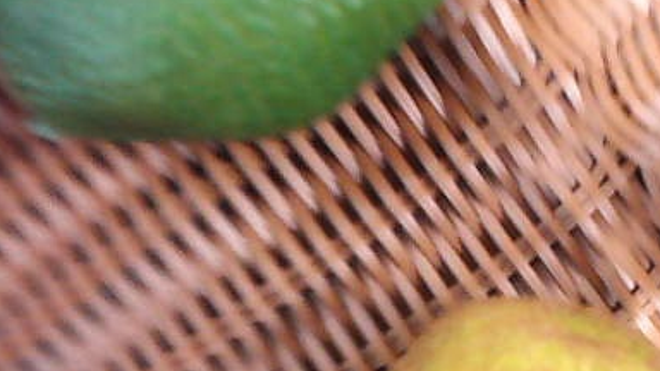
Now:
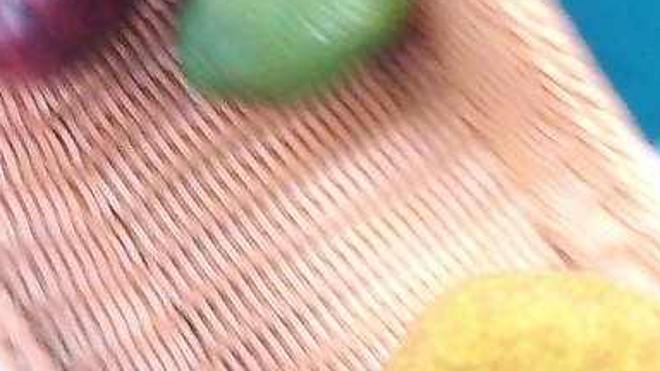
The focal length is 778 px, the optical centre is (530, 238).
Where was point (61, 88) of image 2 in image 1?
out of view
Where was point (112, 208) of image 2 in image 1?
out of view
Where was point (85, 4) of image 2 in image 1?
out of view
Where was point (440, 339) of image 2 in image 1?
moved
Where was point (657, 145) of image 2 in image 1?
out of view
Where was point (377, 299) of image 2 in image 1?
out of view
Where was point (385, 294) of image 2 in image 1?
out of view
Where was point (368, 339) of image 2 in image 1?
out of view
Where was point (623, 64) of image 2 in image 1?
out of view
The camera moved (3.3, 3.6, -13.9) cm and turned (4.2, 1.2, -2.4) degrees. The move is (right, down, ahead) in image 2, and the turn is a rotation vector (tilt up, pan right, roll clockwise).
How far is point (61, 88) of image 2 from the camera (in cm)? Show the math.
Match in image 1: out of view, so can't triangulate
Estimated depth ≈ 28.7 cm
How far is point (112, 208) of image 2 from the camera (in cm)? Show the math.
Match in image 1: out of view, so can't triangulate
Estimated depth ≈ 28.4 cm
